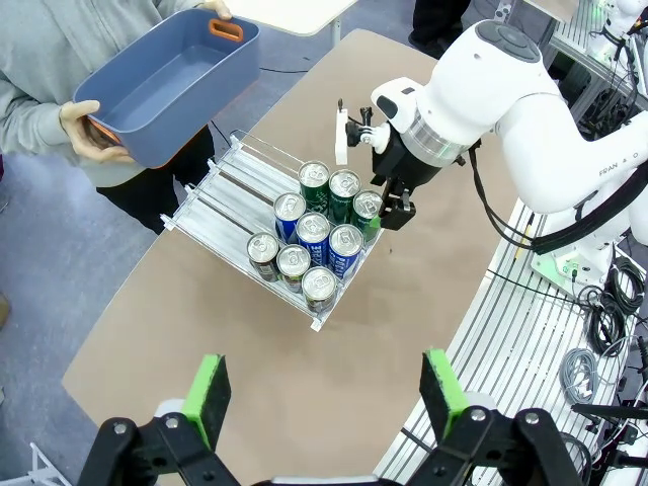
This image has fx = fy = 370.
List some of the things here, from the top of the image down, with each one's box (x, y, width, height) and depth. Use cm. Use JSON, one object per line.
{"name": "white metal rack", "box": [162, 131, 220, 200], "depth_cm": 72.0}
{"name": "green soda can", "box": [299, 161, 30, 54], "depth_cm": 58.2}
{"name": "green soda can", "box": [328, 169, 32, 56], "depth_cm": 57.9}
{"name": "green soda can", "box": [351, 190, 32, 53], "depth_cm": 56.6}
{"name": "blue soda can", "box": [273, 192, 33, 52], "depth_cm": 56.7}
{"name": "blue soda can", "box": [296, 213, 34, 53], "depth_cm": 55.2}
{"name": "blue soda can", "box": [328, 225, 36, 54], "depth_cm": 54.3}

